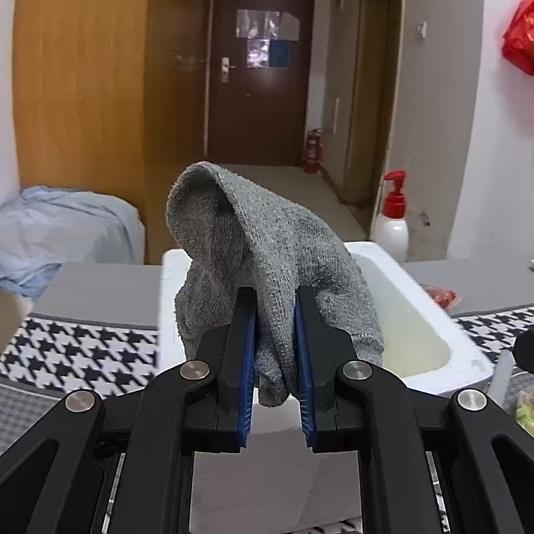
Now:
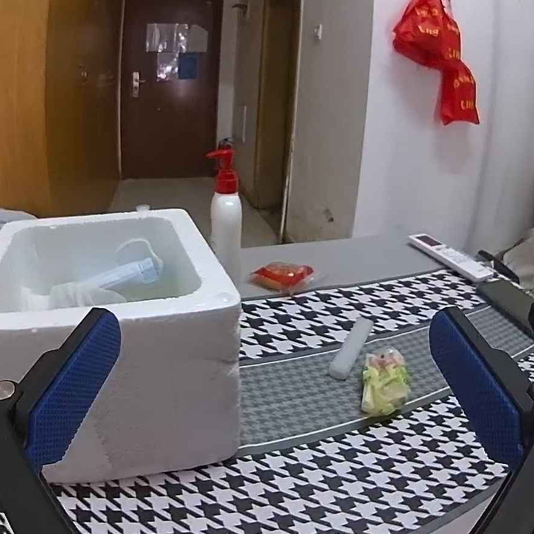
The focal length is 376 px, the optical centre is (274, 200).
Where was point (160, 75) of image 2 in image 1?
[250, 62]
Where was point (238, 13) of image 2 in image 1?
[331, 3]
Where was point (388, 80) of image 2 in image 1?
[495, 86]
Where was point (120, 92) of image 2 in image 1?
[208, 77]
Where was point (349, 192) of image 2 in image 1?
[450, 199]
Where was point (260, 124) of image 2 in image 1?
[353, 118]
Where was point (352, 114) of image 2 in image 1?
[457, 118]
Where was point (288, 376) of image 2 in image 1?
hidden
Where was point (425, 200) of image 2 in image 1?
[521, 211]
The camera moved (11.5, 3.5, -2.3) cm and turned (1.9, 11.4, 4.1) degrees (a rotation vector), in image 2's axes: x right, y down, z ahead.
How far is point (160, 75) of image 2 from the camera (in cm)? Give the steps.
Match in image 1: (250, 62)
Lens distortion: too large to triangulate
Estimated depth ~ 359.0 cm
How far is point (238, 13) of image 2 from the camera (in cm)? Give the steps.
Match in image 1: (331, 3)
Lens distortion: too large to triangulate
Estimated depth ~ 358.6 cm
